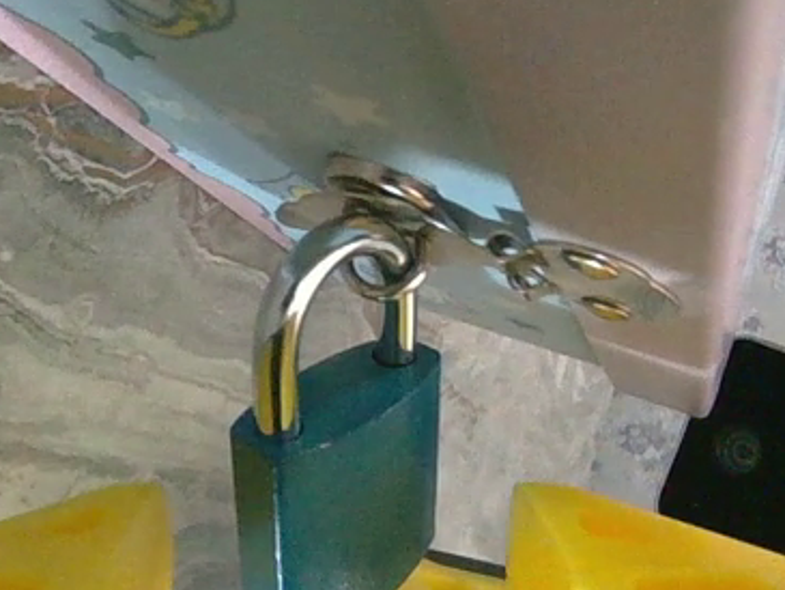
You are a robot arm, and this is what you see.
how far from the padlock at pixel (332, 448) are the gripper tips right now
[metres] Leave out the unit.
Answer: 0.016
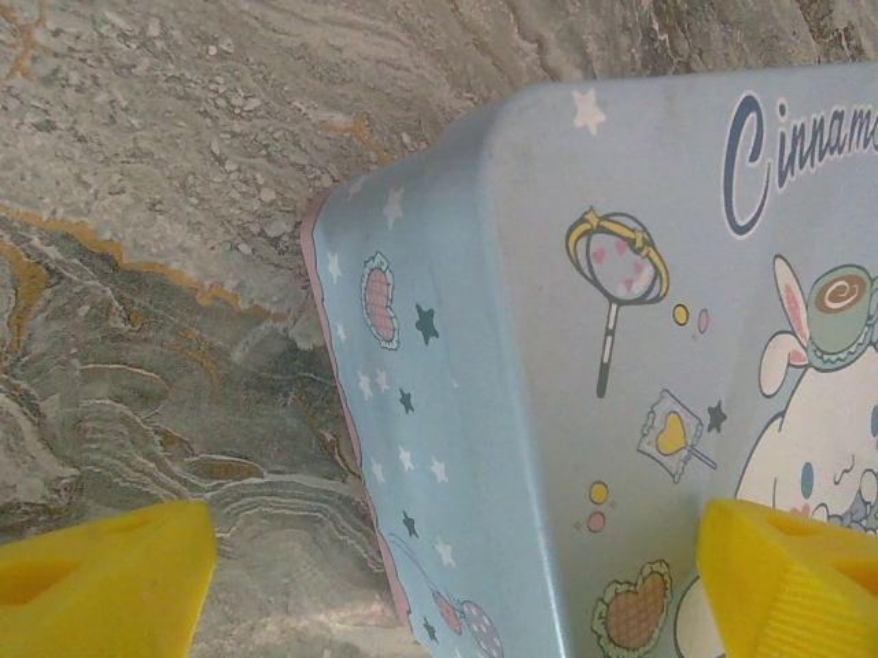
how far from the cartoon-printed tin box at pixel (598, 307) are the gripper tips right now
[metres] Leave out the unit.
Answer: 0.047
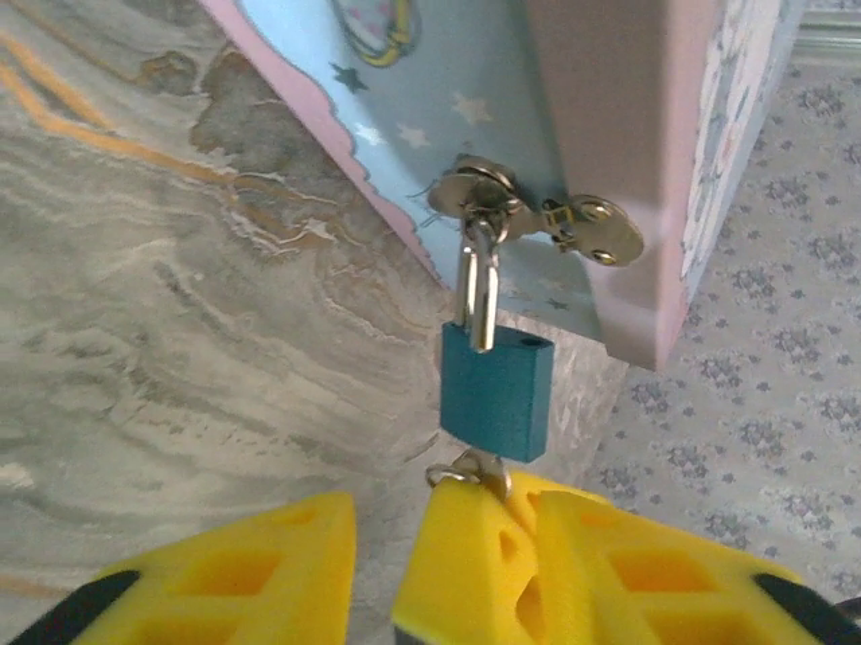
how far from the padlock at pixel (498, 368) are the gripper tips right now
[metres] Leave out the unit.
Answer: 0.030
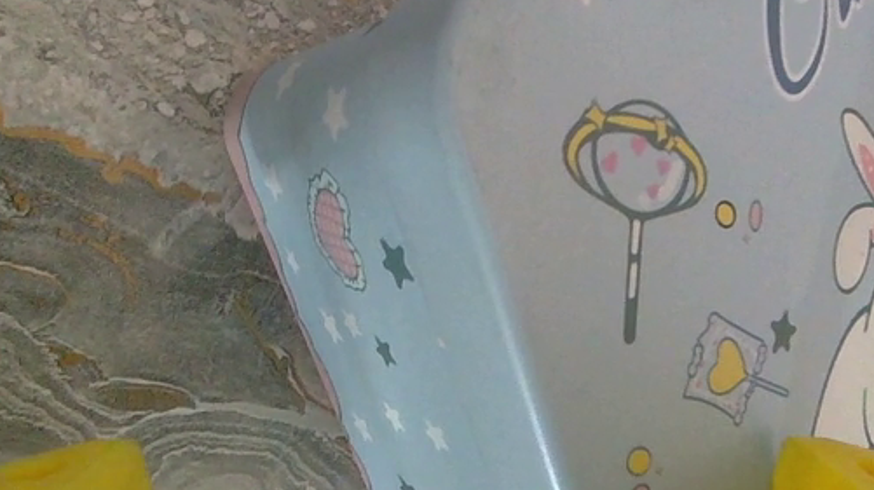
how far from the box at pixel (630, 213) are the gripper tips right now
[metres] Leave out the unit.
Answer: 0.045
